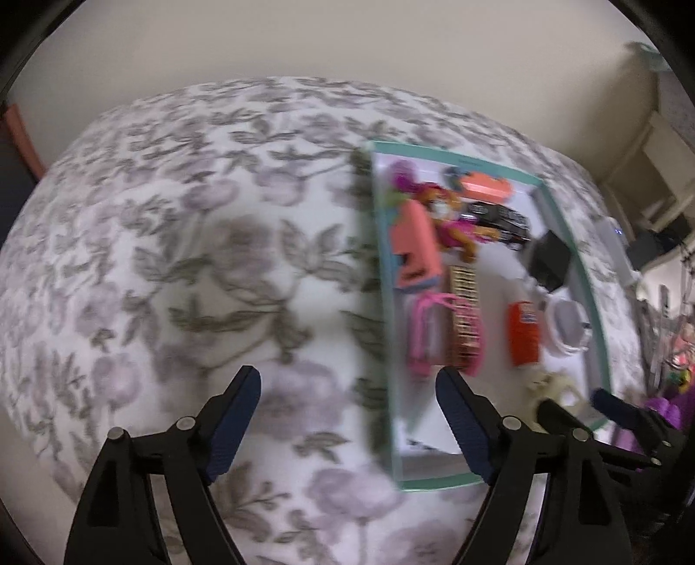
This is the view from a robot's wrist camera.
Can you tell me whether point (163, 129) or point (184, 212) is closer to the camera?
point (184, 212)
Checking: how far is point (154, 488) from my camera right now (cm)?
12.2 centimeters
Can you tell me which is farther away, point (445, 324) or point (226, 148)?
point (226, 148)
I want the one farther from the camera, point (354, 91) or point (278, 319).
point (354, 91)
